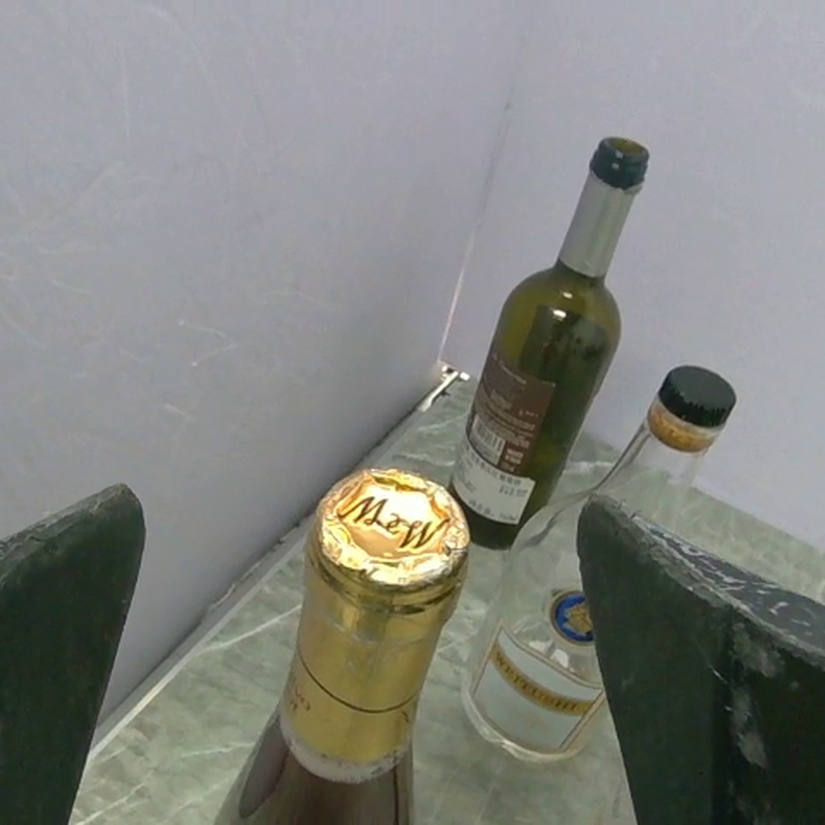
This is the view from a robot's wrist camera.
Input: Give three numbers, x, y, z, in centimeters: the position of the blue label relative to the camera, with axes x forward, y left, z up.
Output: (34.6, -8.5, -9.4)
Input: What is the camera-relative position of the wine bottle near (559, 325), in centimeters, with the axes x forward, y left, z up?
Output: (42.9, -9.9, 5.3)
